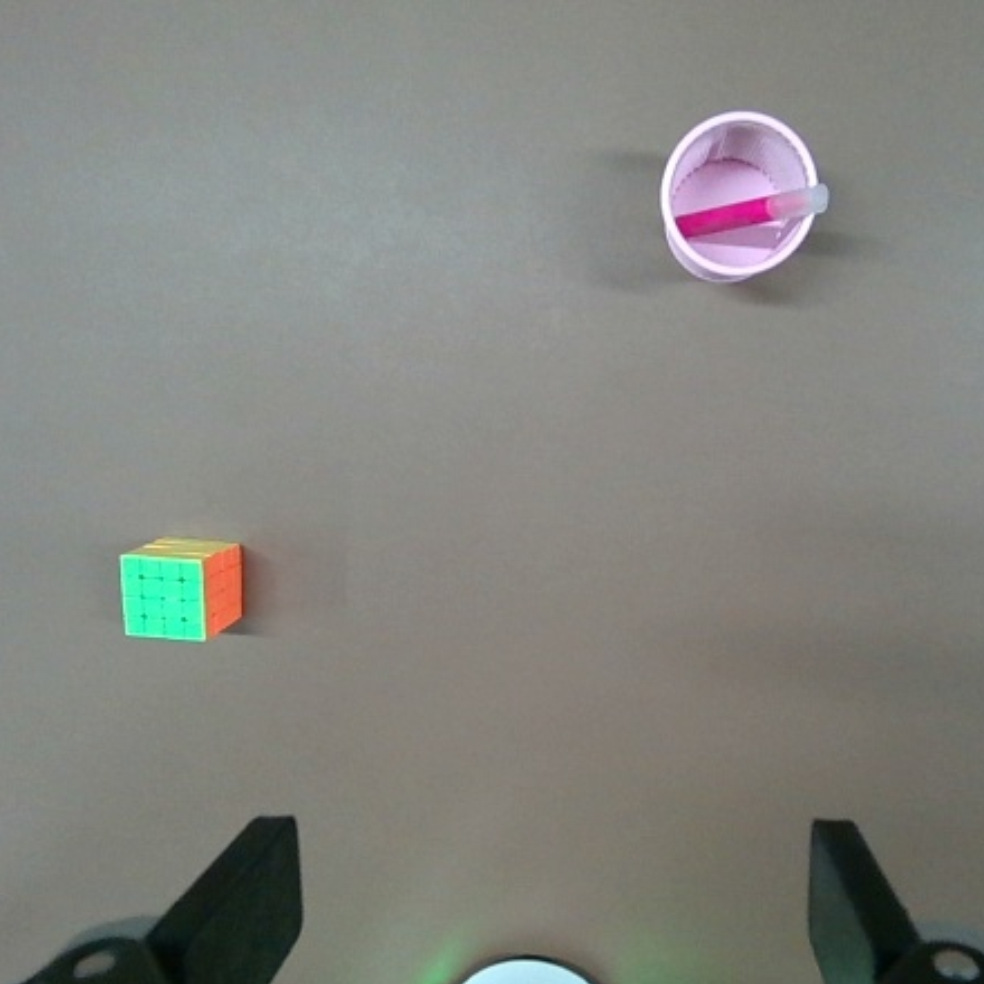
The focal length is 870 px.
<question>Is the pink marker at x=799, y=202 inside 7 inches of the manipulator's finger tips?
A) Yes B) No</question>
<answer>B)</answer>
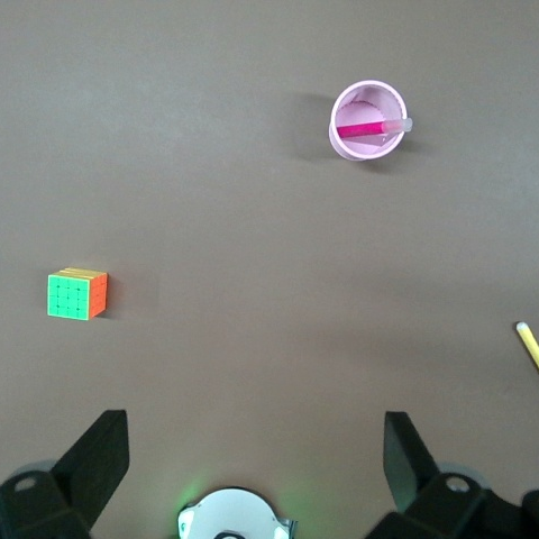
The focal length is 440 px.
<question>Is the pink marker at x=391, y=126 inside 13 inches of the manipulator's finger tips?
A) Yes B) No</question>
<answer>B)</answer>
